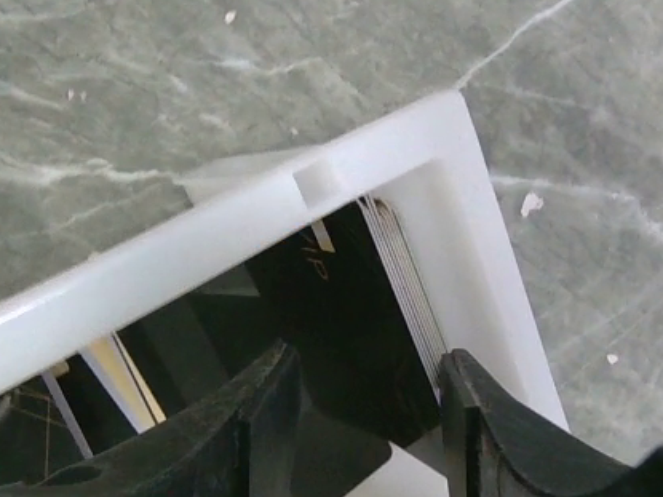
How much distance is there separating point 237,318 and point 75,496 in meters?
0.110

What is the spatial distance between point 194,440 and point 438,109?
72 millimetres

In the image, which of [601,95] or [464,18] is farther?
[601,95]

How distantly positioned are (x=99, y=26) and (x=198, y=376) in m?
0.094

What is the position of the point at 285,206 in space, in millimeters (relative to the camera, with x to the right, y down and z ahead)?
(-8, -7, 108)

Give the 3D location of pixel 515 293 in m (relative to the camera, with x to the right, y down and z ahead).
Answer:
(0.039, 0.009, 0.129)

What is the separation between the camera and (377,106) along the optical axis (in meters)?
0.194

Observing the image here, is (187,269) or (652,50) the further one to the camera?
(652,50)

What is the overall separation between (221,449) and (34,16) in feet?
0.415

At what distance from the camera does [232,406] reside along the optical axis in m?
0.104

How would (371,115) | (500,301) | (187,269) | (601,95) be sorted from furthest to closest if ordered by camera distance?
1. (601,95)
2. (371,115)
3. (500,301)
4. (187,269)

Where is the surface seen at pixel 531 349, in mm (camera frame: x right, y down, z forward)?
(43, 22, 132)

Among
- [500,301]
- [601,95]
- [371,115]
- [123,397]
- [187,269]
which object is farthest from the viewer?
[601,95]

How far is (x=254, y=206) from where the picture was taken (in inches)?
4.14

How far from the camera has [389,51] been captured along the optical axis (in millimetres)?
193

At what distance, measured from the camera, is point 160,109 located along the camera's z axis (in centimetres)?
17.5

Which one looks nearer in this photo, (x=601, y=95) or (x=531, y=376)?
(x=531, y=376)

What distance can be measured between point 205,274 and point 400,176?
0.146 ft

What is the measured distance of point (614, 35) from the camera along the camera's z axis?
218mm

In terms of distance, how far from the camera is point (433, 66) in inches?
7.80

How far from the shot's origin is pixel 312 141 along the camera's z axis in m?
0.189

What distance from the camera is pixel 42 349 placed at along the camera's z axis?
3.68 inches
